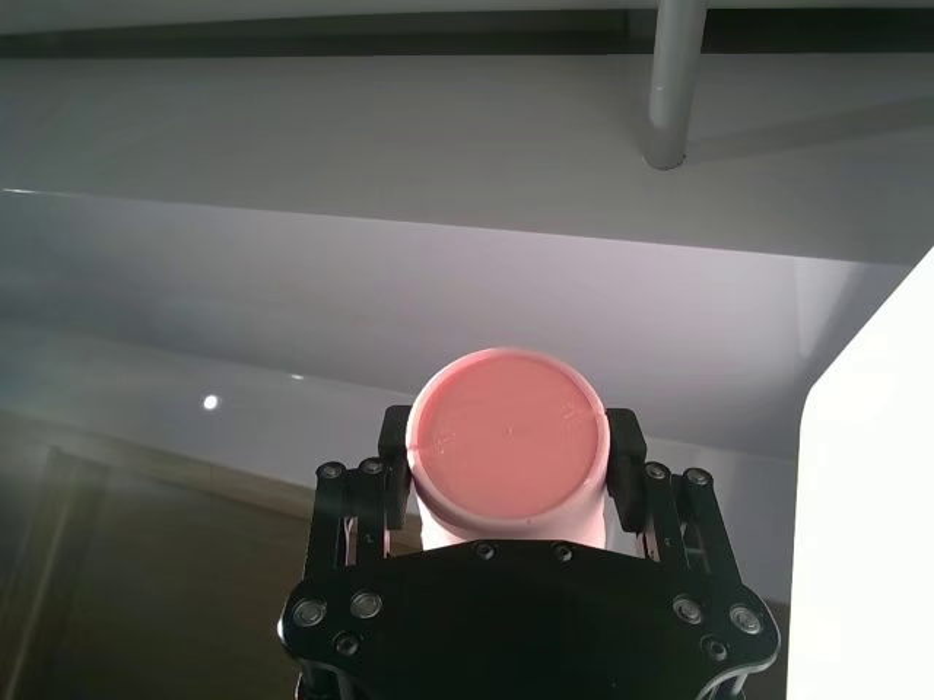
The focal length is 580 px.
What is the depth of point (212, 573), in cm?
108.7
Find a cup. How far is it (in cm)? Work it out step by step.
Pixel: (504, 436)
Edges: (406, 447), (609, 447)
Size in pixels = 609 − 406 = 203 px
Physical size ≈ 5.3 cm
Depth = focal length × physical size ÷ size in pixels = 580 × 5.3 ÷ 203 = 15.1 cm
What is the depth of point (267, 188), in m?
0.81
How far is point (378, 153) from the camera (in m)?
0.81
